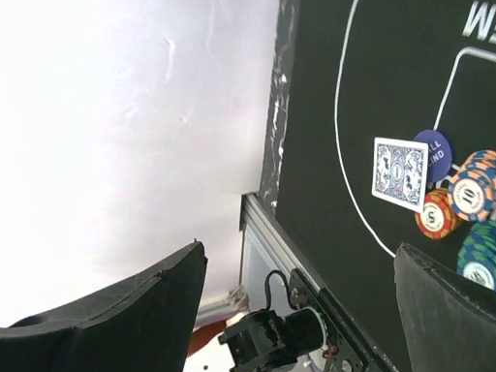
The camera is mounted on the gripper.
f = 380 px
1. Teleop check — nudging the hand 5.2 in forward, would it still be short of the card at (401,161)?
yep
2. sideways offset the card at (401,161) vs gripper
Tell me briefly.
From here, 3.9 in to the right.
